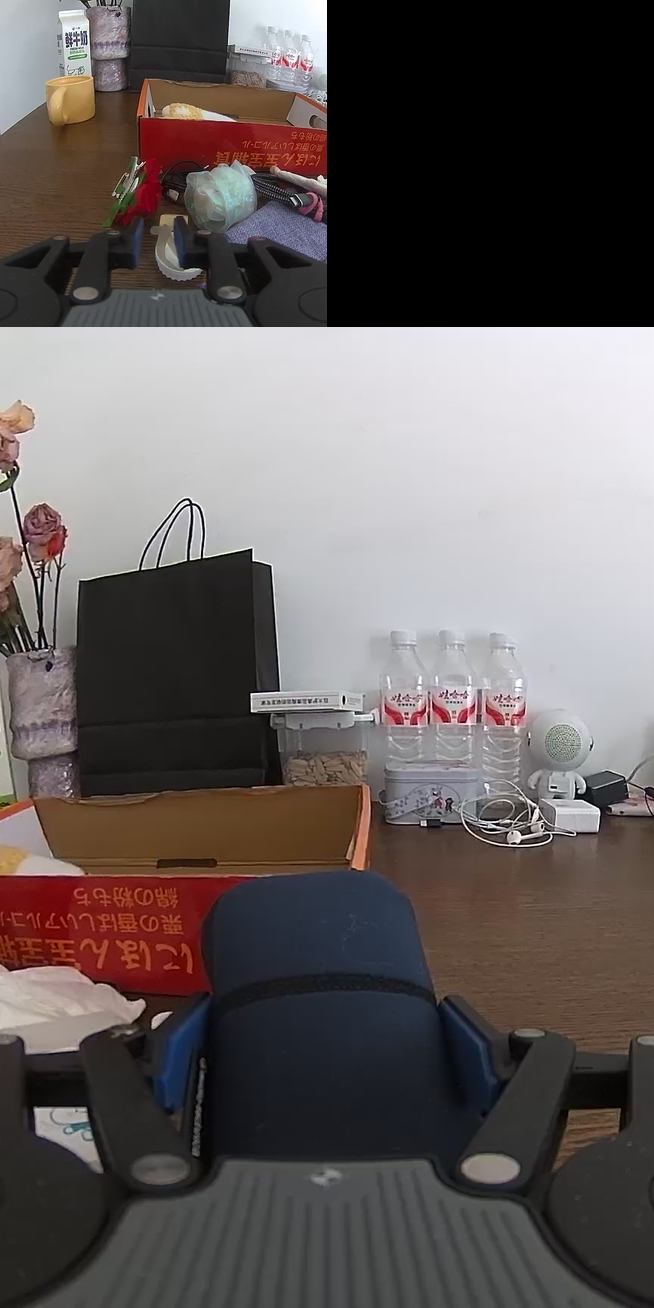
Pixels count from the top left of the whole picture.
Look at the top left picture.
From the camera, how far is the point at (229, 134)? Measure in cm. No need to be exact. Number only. 26
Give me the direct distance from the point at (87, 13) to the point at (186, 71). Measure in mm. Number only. 311
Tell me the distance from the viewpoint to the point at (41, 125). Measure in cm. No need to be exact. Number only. 42
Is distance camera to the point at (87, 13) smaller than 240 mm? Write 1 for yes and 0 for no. 0
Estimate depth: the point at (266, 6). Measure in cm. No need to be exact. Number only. 61
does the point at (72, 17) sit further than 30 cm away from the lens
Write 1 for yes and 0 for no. 1
